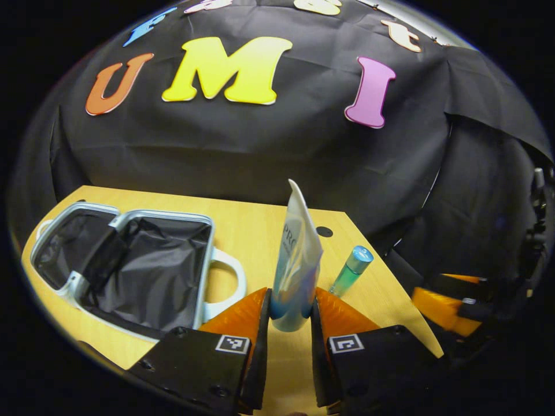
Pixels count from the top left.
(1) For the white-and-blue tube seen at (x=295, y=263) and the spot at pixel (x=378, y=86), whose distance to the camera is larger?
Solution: spot at pixel (x=378, y=86)
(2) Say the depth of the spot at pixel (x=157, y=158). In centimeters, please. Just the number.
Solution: 43.3
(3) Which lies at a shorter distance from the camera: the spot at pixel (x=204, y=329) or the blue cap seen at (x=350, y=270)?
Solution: spot at pixel (x=204, y=329)
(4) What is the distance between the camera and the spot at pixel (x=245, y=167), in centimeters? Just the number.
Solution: 49.2
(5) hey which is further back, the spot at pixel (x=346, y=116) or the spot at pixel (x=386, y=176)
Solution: spot at pixel (x=386, y=176)
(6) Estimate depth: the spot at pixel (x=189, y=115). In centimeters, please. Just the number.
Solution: 38.9
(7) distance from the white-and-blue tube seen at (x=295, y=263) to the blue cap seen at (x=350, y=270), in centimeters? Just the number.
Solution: 18.1
